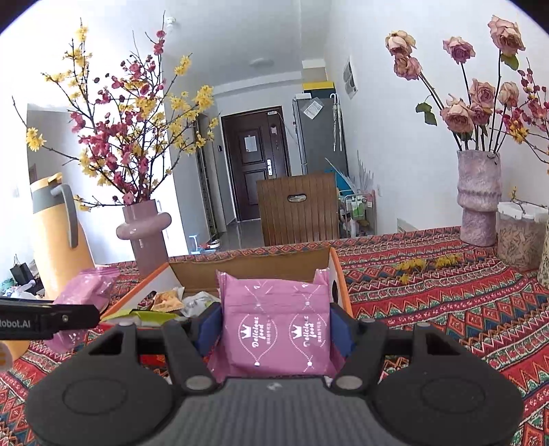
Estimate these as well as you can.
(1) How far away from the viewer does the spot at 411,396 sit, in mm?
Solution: Approximately 45 mm.
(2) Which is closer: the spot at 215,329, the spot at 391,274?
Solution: The spot at 215,329 is the nearer one.
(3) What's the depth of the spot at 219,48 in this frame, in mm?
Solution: It's 2597 mm away.
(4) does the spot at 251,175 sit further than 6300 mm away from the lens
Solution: no
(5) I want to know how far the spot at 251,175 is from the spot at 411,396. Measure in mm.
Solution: Somewhere around 4951 mm.
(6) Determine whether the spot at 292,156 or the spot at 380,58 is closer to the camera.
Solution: I'd say the spot at 380,58.
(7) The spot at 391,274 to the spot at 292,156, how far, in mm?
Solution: 4400 mm
